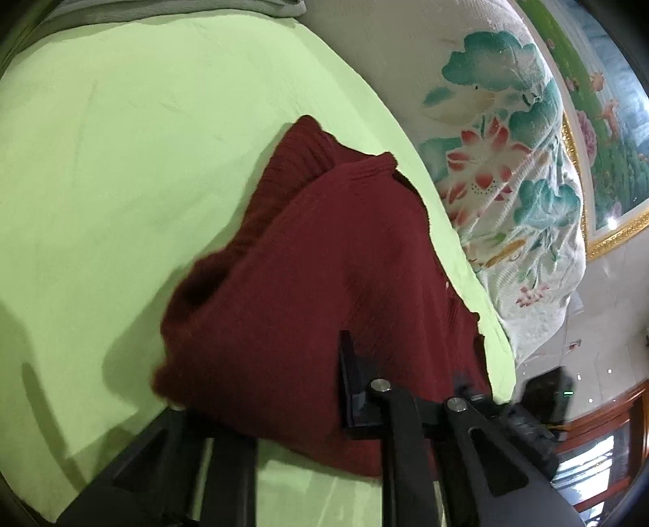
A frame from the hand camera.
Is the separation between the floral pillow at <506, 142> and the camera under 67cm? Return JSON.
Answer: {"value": true}
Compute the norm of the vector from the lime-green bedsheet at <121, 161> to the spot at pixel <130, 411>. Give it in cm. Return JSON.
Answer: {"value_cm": 10.7}
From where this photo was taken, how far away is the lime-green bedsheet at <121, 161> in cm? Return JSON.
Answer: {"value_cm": 8.0}
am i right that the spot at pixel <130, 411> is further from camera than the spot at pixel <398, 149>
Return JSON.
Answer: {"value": false}
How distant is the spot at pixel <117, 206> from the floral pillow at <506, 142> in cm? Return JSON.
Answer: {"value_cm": 50.0}
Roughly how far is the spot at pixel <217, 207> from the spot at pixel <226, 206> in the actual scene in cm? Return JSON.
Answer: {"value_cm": 0.6}
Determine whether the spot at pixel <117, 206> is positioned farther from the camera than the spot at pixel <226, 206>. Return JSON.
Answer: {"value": false}
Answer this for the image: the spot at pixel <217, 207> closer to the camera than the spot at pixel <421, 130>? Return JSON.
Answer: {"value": true}
